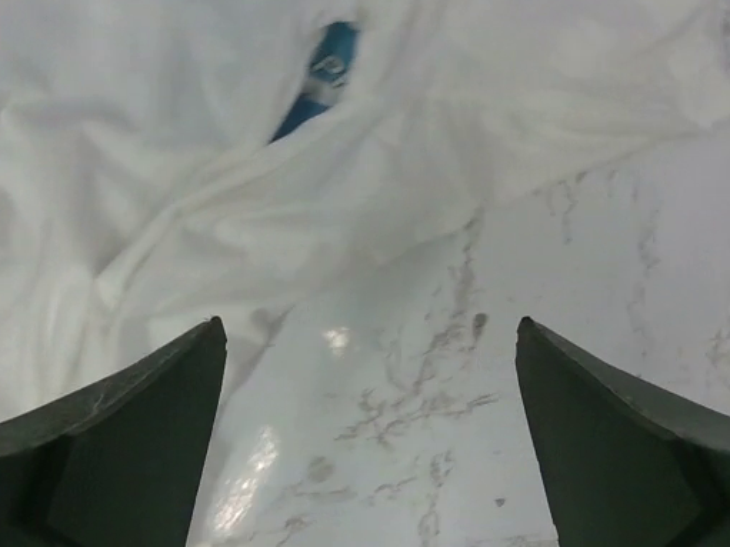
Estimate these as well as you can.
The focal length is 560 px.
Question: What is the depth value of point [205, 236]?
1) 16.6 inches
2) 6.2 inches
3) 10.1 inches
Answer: 3

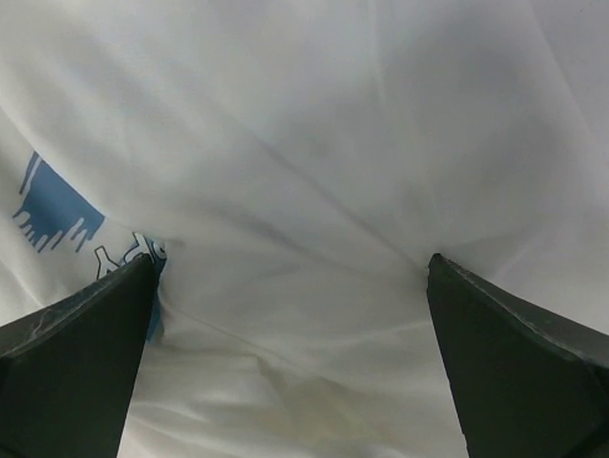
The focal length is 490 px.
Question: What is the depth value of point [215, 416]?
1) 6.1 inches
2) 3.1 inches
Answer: 1

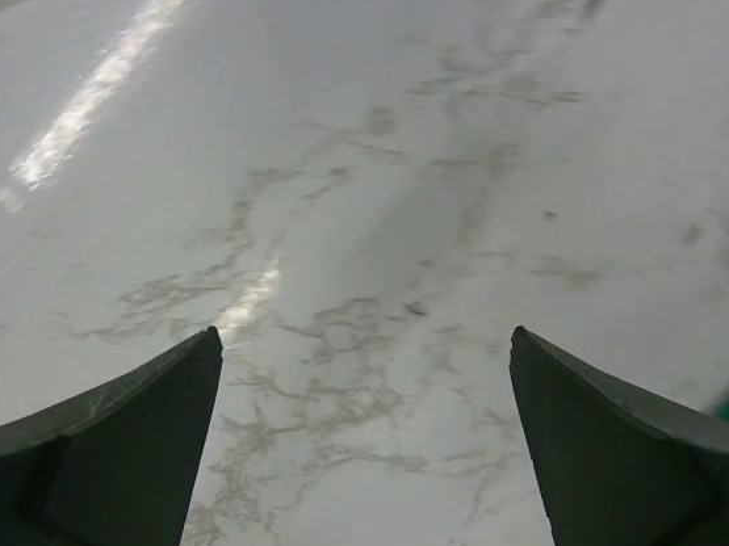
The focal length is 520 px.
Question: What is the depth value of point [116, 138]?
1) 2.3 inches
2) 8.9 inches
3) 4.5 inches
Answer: 2

